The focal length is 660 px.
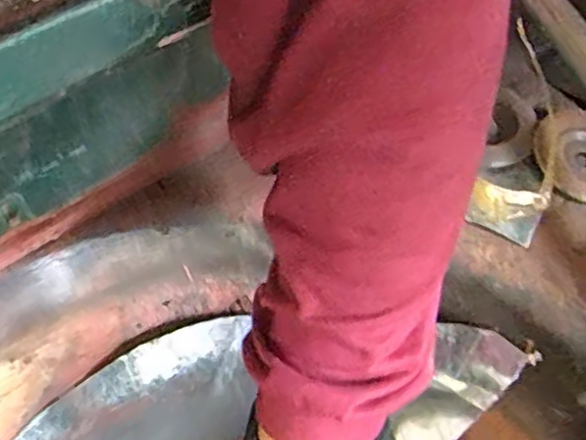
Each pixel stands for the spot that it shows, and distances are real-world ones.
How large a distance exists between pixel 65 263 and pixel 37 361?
0.352ft

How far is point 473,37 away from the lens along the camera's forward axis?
23.6cm

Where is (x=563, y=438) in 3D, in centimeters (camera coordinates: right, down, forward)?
(19.9, 16.1, 49.6)

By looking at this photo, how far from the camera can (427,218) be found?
0.914 ft

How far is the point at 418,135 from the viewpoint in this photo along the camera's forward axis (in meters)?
0.25

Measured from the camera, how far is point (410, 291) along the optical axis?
29.5cm

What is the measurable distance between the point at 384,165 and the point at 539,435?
349 millimetres

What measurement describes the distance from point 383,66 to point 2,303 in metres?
0.37

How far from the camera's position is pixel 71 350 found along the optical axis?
557 millimetres

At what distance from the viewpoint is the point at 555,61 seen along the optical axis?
523 mm

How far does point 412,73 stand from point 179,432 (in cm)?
38.5

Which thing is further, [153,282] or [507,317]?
[153,282]

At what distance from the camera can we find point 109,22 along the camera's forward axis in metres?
0.26

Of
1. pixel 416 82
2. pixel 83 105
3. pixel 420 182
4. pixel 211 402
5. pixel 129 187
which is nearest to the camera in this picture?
pixel 416 82

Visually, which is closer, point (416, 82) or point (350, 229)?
point (416, 82)

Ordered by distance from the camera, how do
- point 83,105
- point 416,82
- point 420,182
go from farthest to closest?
point 83,105 → point 420,182 → point 416,82

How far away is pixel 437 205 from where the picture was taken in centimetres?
27.7

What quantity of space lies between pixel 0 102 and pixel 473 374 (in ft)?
1.23

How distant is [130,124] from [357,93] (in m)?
0.21

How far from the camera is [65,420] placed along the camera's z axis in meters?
0.53

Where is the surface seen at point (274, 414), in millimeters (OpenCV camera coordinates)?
(-10, 99, 334)

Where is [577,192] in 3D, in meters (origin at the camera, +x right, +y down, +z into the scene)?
(0.211, -0.021, 0.498)
